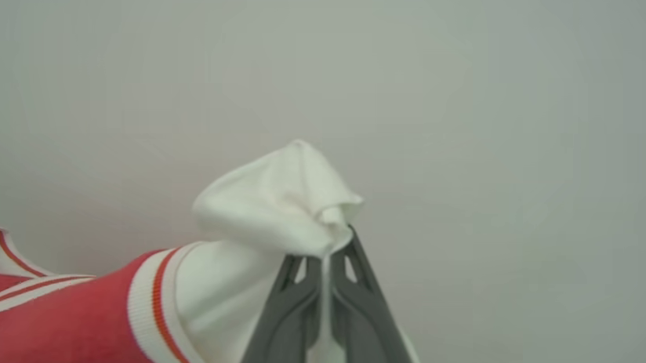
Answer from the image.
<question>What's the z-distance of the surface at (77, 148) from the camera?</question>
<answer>32.2 centimeters</answer>
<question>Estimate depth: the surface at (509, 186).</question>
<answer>28.9 centimeters</answer>
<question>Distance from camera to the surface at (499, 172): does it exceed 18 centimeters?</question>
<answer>Yes</answer>
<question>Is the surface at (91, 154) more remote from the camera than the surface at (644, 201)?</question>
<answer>Yes</answer>
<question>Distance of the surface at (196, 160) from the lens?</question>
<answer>31.2 centimeters</answer>
